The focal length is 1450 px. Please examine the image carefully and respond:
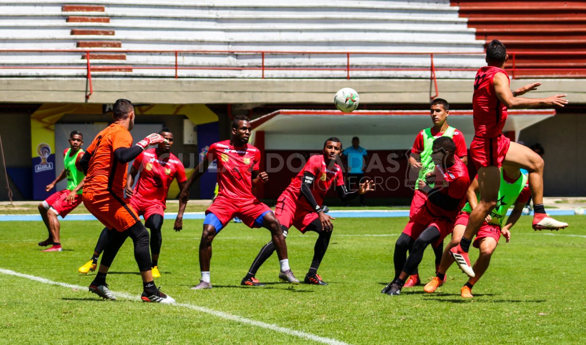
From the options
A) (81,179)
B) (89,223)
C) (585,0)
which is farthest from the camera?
(585,0)

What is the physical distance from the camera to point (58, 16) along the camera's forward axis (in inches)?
2141

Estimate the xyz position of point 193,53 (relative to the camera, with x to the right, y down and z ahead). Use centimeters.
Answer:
(-368, -440, 5341)

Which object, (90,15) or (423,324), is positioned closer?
(423,324)

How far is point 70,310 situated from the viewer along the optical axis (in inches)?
516

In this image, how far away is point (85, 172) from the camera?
48.8 feet

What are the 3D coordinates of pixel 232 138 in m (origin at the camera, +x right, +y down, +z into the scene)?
(-0.74, -0.41, 17.55)

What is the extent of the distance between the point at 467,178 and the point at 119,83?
31.0 m

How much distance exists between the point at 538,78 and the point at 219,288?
36470 millimetres

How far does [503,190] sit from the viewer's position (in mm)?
15437

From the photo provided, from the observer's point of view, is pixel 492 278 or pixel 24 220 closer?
pixel 492 278

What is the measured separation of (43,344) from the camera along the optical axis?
10398 mm

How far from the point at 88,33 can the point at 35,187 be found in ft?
21.2

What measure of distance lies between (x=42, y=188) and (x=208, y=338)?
40542 mm

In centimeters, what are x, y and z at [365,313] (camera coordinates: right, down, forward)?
(64, 126, 1291)

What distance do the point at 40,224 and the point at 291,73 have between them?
64.7 ft

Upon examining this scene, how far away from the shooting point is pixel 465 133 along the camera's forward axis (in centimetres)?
4869

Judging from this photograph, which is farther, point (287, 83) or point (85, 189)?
point (287, 83)

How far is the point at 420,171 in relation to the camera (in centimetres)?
1823

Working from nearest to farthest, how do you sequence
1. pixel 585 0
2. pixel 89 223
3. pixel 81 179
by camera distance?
pixel 81 179
pixel 89 223
pixel 585 0

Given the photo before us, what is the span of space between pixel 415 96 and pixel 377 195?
634 cm

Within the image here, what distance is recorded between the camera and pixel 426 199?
16.9 m

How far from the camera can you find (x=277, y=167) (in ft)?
168
